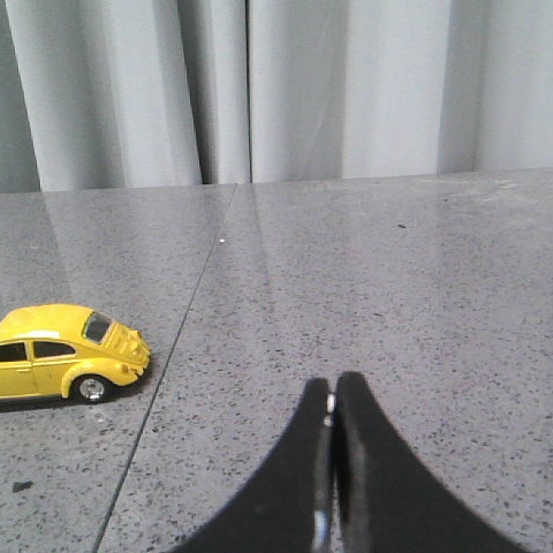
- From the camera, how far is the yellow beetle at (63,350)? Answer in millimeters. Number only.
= 277
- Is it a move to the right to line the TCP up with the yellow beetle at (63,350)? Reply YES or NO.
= NO
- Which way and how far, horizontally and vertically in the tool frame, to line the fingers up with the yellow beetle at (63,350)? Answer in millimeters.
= 133 to the left, then 66 down
